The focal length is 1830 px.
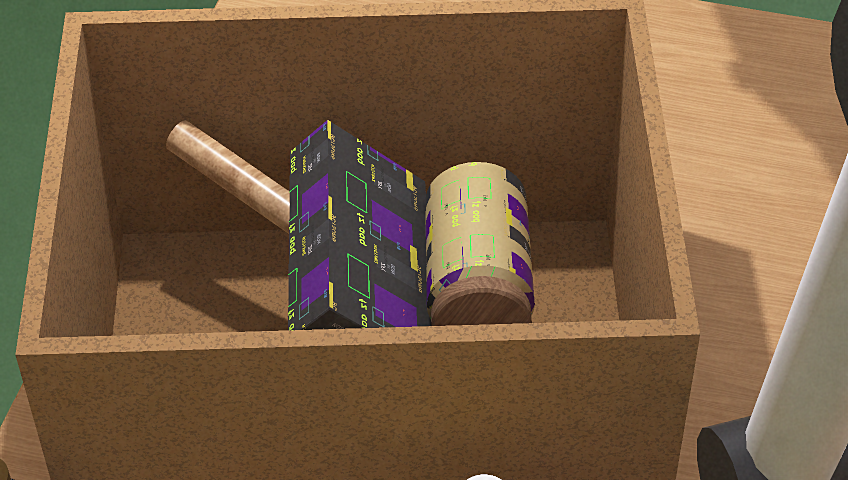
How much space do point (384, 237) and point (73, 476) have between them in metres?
0.256

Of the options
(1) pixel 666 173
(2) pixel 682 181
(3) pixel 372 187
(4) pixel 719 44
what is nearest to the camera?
(1) pixel 666 173

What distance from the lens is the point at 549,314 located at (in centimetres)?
136.1

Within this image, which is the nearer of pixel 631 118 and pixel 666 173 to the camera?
pixel 666 173

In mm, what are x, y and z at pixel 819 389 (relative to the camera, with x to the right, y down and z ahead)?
(201, 76, 930)

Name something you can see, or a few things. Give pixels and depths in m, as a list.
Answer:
- box [354, 237]: 1.199 m

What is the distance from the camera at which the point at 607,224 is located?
1.415 m

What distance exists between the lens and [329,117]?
1.330m

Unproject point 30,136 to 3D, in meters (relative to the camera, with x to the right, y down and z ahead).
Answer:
(-0.562, -0.148, 2.610)

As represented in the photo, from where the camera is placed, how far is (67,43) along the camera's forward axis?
1242mm

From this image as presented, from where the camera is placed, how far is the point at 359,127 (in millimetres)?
1339

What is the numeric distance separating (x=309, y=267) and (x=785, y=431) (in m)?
0.346

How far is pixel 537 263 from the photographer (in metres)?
1.395

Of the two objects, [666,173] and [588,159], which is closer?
[666,173]

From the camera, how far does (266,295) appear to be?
1.376 metres

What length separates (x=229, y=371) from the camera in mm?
1083

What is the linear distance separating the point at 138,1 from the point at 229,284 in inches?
59.16

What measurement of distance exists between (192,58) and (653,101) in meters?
0.326
